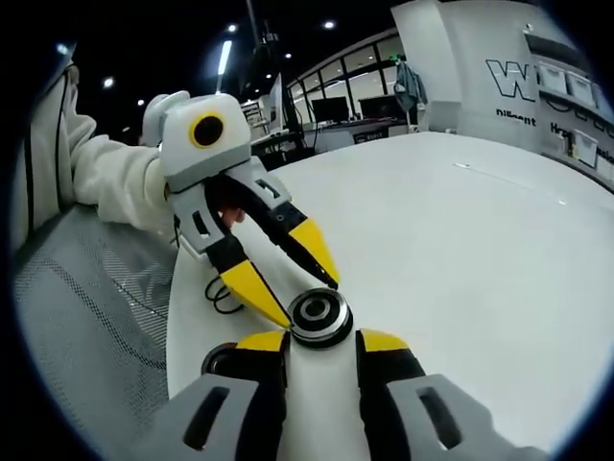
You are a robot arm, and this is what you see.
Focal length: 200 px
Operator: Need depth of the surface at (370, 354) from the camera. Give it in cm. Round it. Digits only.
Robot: 8
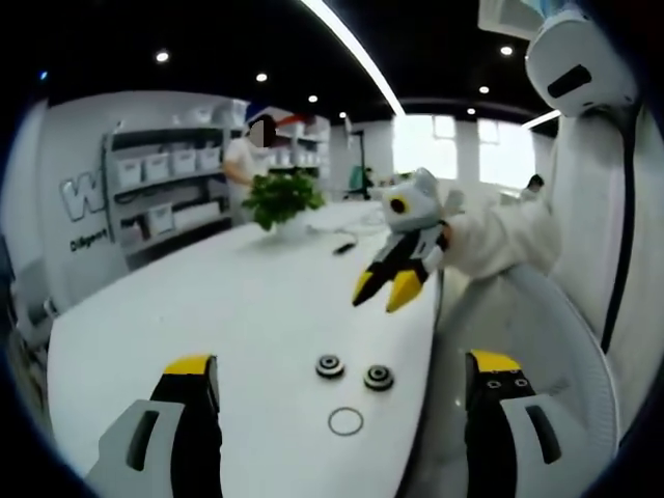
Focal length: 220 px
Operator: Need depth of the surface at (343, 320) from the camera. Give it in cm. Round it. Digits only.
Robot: 43
